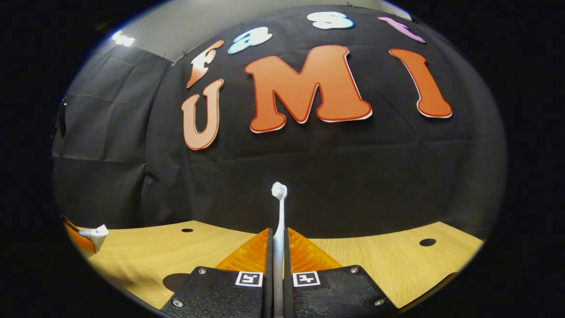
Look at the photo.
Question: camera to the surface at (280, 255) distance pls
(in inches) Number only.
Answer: 3.7

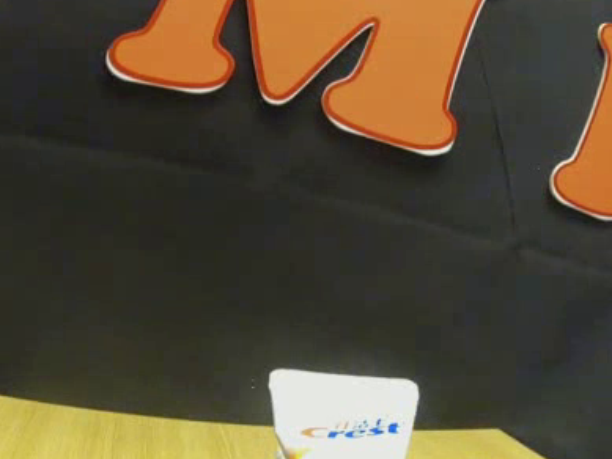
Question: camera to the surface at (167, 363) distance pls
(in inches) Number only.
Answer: 20.9

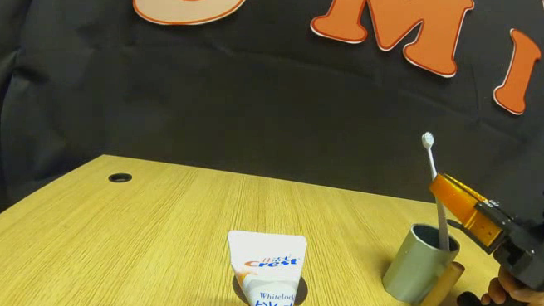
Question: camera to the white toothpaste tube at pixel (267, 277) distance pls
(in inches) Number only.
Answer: 5.0

